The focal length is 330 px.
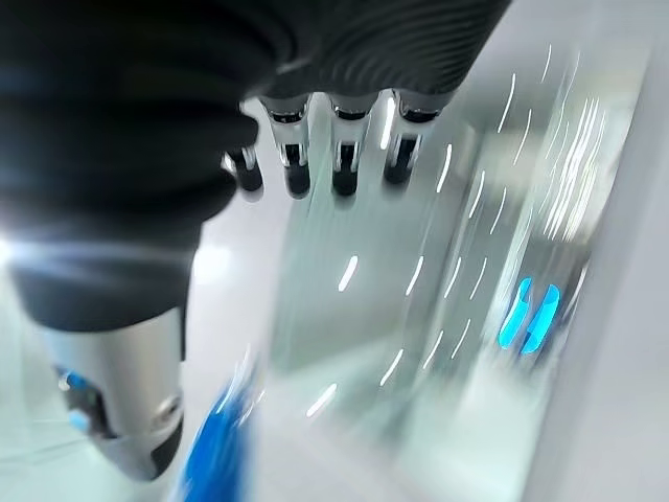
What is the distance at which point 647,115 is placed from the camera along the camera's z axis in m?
0.46

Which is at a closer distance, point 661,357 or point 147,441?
point 147,441

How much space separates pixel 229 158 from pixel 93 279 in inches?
4.45

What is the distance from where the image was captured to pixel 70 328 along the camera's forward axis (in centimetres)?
6.7

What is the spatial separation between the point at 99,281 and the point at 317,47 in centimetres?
6.1

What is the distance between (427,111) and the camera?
4.36 inches

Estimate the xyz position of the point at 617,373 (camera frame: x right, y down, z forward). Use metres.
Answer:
(0.437, 0.157, 0.482)

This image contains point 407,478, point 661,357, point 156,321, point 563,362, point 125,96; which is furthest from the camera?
point 407,478

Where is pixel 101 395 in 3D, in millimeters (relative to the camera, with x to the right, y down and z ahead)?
(-50, 30, 76)

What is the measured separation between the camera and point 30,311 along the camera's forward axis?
0.06 meters

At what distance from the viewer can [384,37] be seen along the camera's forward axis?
0.06m

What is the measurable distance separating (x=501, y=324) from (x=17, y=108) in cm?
68.3

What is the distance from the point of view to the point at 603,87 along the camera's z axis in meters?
0.49

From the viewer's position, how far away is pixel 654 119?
45.5 centimetres

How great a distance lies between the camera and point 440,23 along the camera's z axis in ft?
0.21

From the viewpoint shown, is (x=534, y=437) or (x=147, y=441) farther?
(x=534, y=437)

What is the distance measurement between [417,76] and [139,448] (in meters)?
0.11

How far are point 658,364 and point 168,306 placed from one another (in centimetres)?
63.9

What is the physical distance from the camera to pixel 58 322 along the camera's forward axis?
0.07 metres

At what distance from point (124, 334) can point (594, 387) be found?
25.68 inches

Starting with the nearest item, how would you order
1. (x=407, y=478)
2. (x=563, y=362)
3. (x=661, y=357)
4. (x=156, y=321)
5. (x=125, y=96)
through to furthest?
(x=125, y=96) < (x=156, y=321) < (x=661, y=357) < (x=563, y=362) < (x=407, y=478)

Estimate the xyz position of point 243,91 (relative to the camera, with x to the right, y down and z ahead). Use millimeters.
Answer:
(-14, -32, 61)

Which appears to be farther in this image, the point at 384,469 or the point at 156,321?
the point at 384,469
